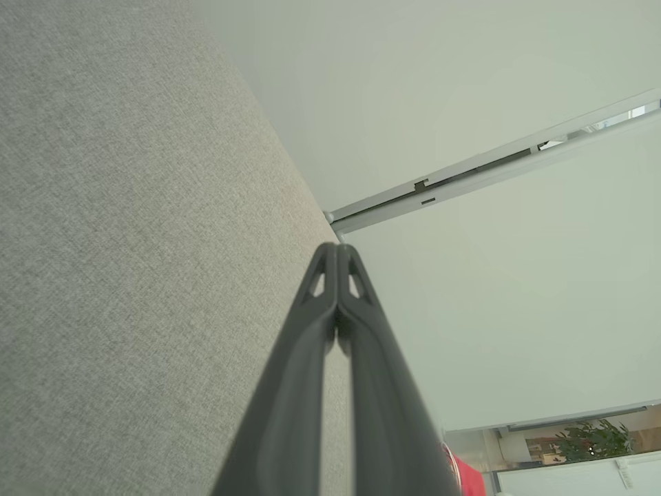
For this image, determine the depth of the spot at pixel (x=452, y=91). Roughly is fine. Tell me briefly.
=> Roughly 704 millimeters from the viewpoint.
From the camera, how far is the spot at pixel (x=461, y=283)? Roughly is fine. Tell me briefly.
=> About 978 millimeters from the camera.
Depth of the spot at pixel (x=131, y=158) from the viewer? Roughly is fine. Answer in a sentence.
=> It's about 204 millimeters away.
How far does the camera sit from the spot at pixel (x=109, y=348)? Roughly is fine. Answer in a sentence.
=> The camera is 164 millimeters from the spot at pixel (x=109, y=348).
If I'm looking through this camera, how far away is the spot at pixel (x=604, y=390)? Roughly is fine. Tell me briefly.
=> About 1131 millimeters.
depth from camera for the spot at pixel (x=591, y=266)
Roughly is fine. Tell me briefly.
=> 889 millimeters or so.
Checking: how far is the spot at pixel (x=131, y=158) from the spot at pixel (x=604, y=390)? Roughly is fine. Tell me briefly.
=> approx 1508 millimeters
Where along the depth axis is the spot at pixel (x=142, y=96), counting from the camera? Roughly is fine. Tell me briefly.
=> Roughly 227 millimeters.
